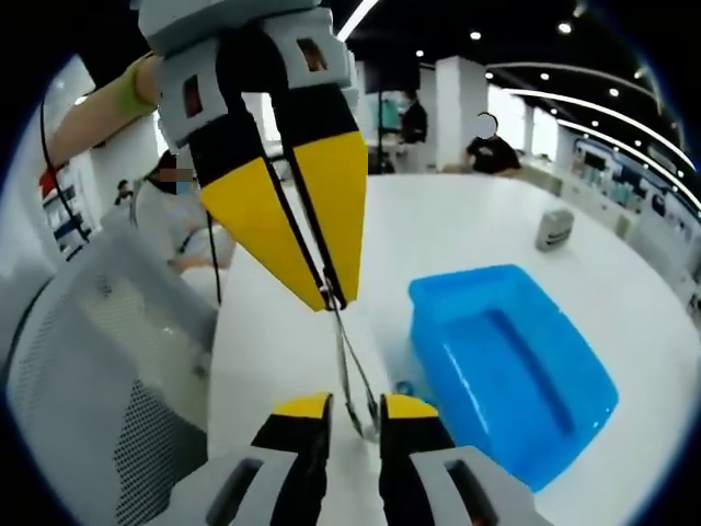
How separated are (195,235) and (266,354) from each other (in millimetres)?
861

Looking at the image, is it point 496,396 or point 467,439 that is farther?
point 496,396

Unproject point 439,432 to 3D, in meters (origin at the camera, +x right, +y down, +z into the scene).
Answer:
(0.029, 0.052, 0.063)

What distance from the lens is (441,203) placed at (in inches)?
18.81

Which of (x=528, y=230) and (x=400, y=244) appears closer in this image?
(x=400, y=244)

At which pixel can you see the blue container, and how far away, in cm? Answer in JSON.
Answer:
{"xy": [515, 373], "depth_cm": 15.2}

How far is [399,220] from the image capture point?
0.399 m

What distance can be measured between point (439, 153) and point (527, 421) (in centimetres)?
431.4

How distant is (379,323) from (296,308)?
0.087 metres

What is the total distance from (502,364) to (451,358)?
0.081 m

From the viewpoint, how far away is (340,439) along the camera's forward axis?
13.0cm

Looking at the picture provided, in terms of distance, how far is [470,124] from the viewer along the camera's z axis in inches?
105.10

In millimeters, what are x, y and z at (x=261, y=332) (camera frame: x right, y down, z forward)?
(-90, 51, 210)

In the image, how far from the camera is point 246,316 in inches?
8.95

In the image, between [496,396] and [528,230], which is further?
[528,230]

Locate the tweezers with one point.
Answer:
(341, 366)

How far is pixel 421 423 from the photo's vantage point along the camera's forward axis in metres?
0.069

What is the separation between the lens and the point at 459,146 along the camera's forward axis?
114.73 inches

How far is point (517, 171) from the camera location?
50.03 inches
